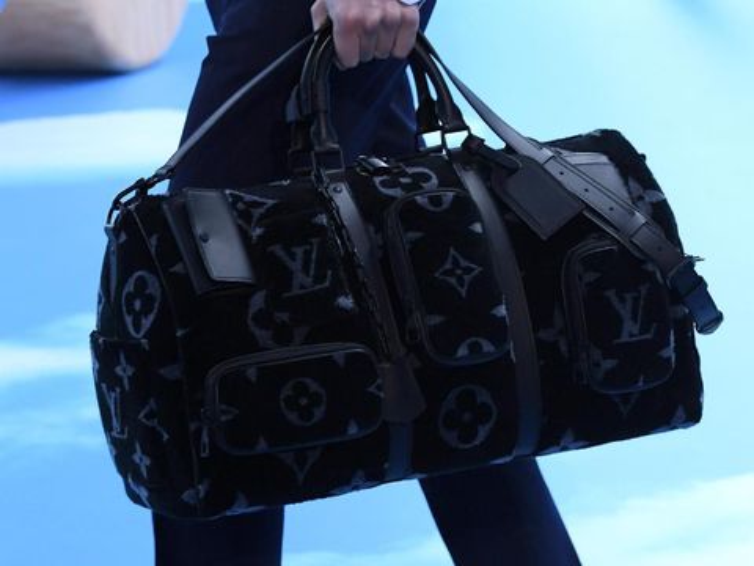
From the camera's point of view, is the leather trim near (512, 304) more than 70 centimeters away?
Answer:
Yes
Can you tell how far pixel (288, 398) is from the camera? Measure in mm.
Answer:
1619 millimeters
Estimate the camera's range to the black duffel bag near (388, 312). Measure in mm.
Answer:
1663 millimeters
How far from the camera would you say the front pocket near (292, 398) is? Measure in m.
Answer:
1.619 meters
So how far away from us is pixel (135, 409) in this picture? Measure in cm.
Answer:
162.6 centimeters
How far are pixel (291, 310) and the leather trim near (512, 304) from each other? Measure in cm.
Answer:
19.5 centimeters
